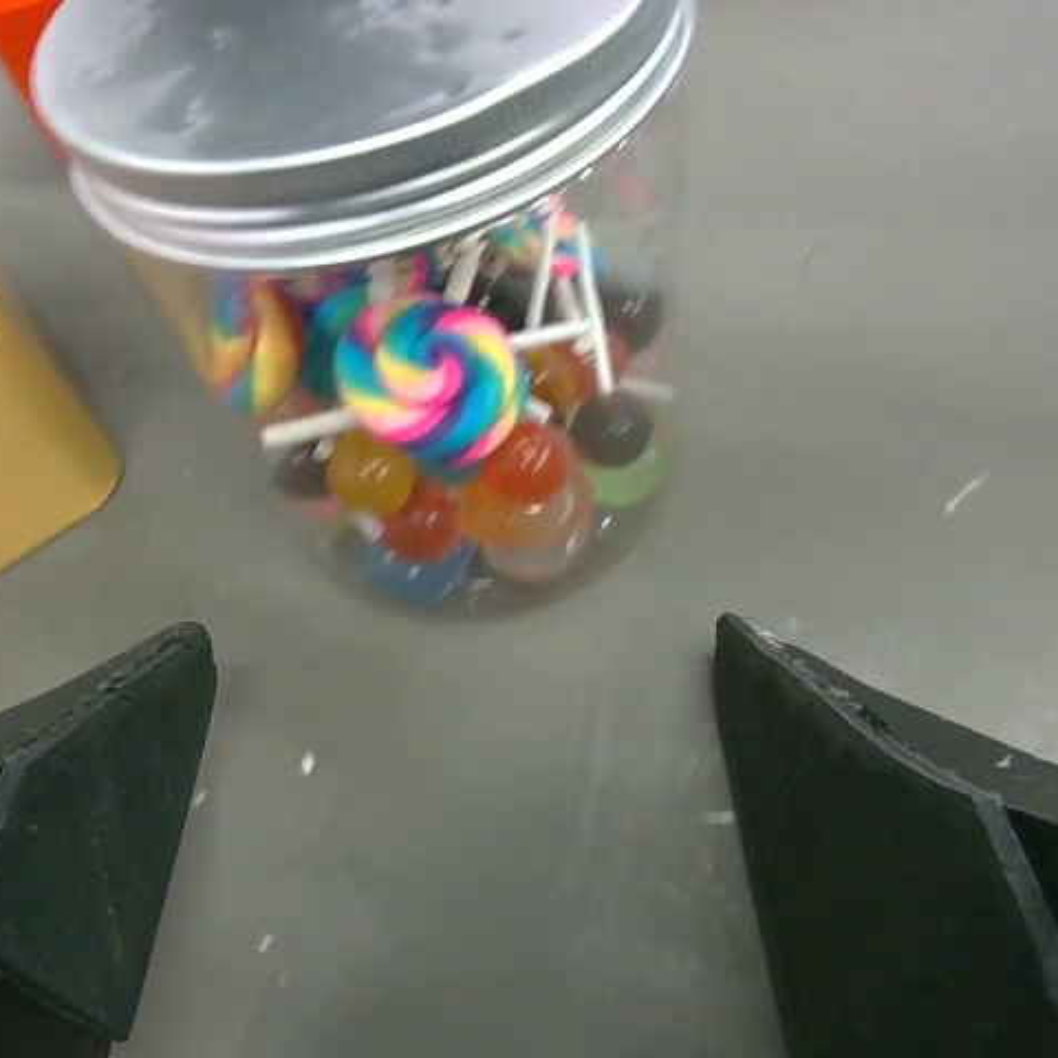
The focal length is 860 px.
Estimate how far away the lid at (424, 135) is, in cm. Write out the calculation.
Real span ≈ 6.6 cm
Endpoints: (58, 135), (627, 135)
Span in the image = 627 - 58 = 569 px
Distance from the camera = focal length × real span / span in the image = 860 × 6.6 / 569 = 10.0 cm
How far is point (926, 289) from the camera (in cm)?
19.2
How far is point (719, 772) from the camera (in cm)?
14.3
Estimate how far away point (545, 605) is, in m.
0.166
